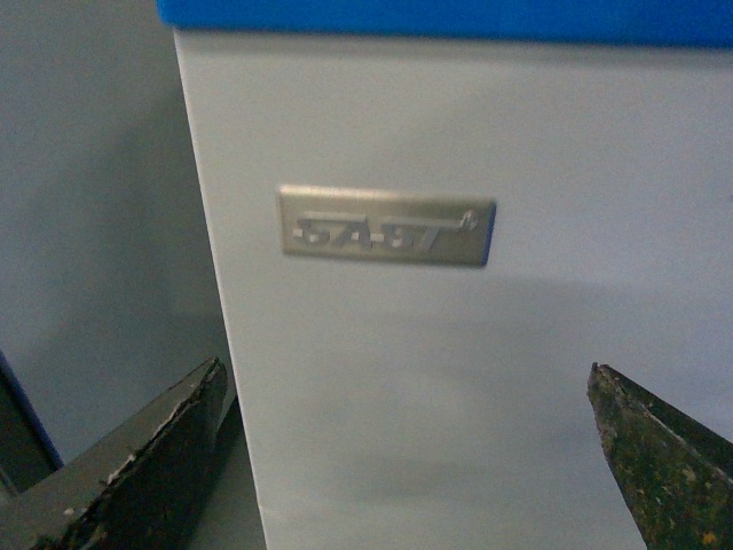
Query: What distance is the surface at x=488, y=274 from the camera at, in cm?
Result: 19.3 cm
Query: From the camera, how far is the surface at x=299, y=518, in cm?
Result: 29.3 cm
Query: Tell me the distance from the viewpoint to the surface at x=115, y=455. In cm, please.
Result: 6.9 cm
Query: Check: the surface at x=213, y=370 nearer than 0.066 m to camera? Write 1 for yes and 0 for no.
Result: 0
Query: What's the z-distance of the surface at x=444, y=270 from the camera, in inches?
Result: 7.6 in
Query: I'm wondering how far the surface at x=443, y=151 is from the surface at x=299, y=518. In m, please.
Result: 0.246 m
